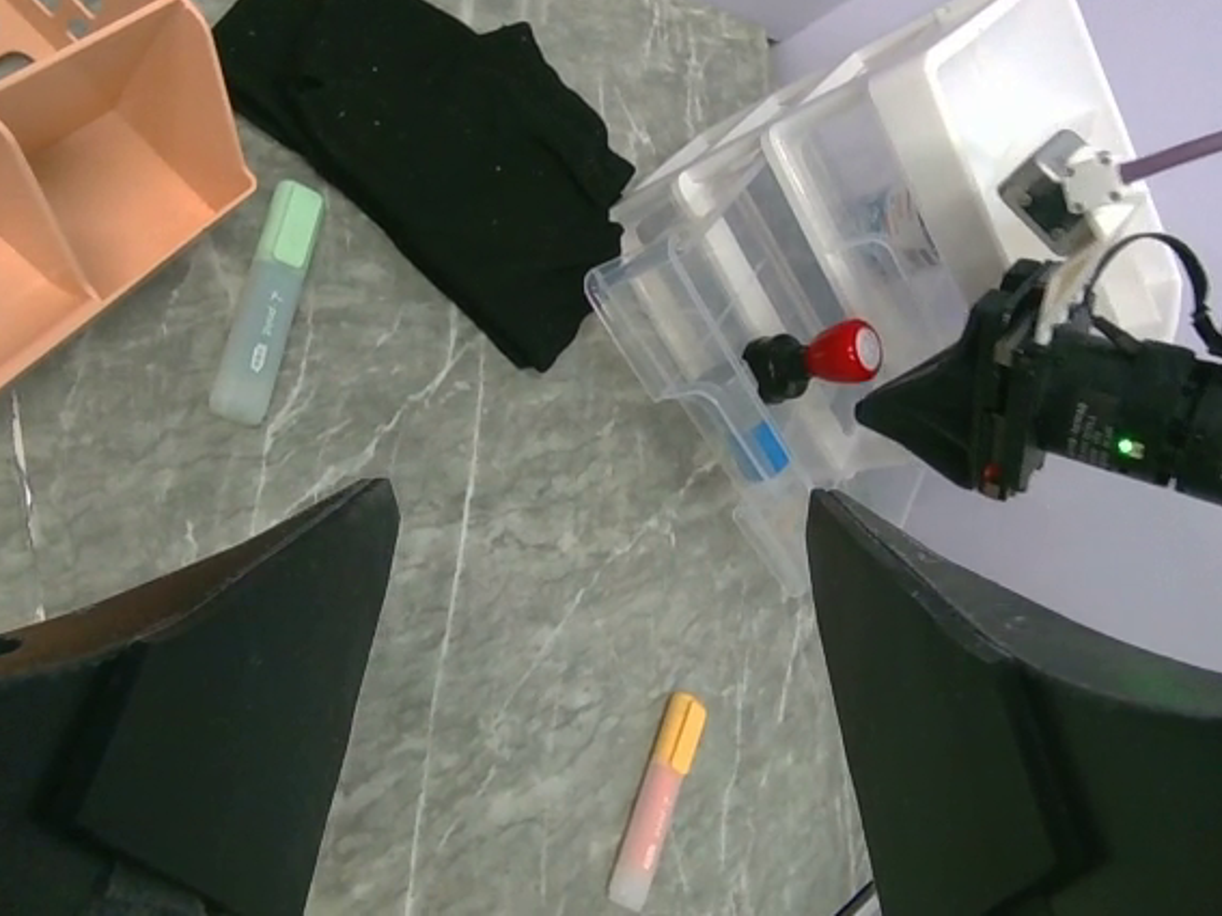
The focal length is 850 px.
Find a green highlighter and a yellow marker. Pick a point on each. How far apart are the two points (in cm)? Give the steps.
Green highlighter: at (244, 382), depth ≈ 35.8 cm
Yellow marker: at (686, 716), depth ≈ 49.6 cm
Difference across the image ≈ 27.6 cm
Depth difference = 49.6 - 35.8 = 13.8 cm
Total distance = sqrt(difference across the image^2 + depth difference^2) = sqrt(27.6^2 + 13.8^2) = 30.9 cm
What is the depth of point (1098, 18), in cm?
61.3
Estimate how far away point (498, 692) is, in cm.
42.8
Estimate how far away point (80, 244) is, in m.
0.33
